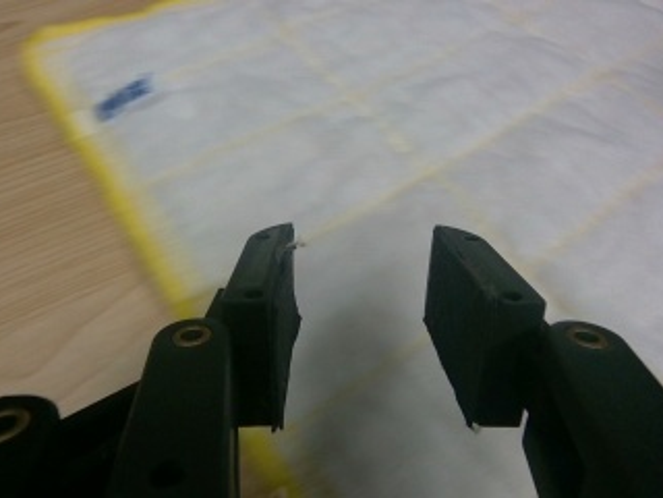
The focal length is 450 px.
Question: Tell me how far into the scene the white cloth at [504, 125] sits, measured from the camera. In cm, please. Tell me briefly.
Answer: 17.3 centimetres, roughly.

Question: Which one's nearer, the small blue label at [125, 96] or the surface at [653, 364]? Tell me briefly.
Answer: The surface at [653, 364] is nearer the lens.

Question: which is deeper the surface at [214, 34] or the surface at [19, 322]
Tell me briefly.
Answer: I'd go with the surface at [214, 34].

Question: Can you tell how far the surface at [548, 175] is from the camera? In cm, please. Tell me briefly.
Answer: Its depth is about 16.1 centimetres.

Question: Of the two, the surface at [315, 422] and the surface at [278, 113], which is closest to the camera? Tell me briefly.
Answer: That's the surface at [315, 422].

